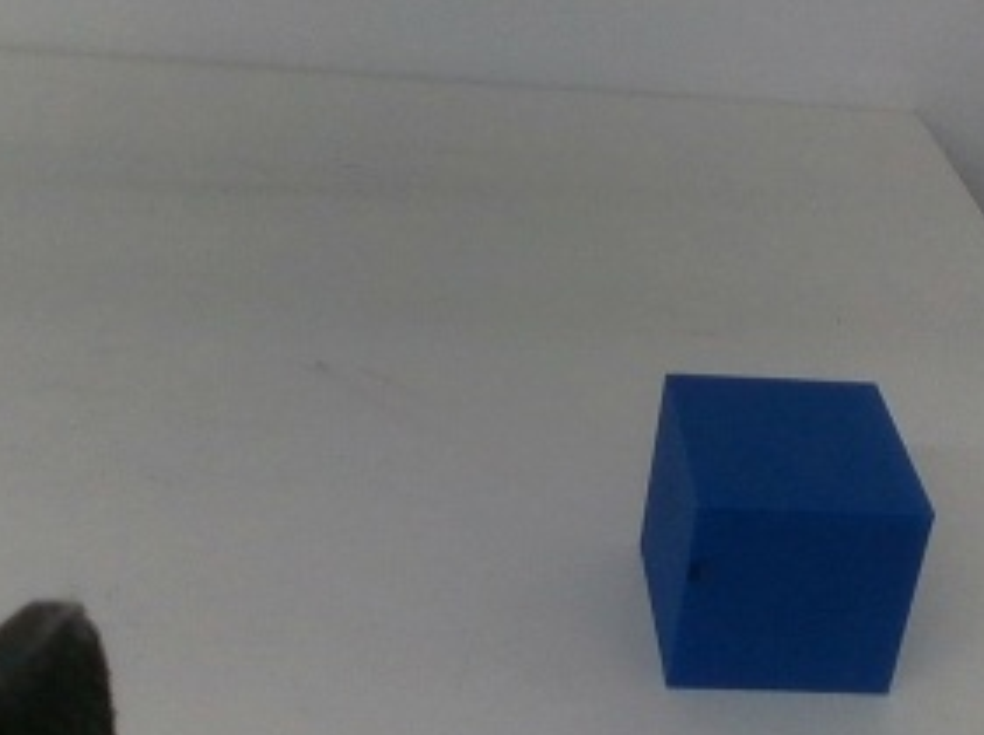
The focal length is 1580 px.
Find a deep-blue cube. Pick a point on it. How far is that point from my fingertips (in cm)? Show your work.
Where the fingertips would meet: at (592, 722), depth ≈ 11.9 cm
Deep-blue cube: at (786, 512), depth ≈ 32.1 cm
Forward = object depth − fingertip depth = 32.1 − 11.9 = 20.2 cm
Right of the fingertips ≈ 5.2 cm
Down from the fingertips ≈ 1.2 cm
Total distance = √(forward² + right² + down²) = √(20.2² + 5.2² + 1.2²) = 20.9 cm
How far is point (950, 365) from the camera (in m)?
0.48
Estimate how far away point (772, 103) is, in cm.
65.1
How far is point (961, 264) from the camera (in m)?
0.54
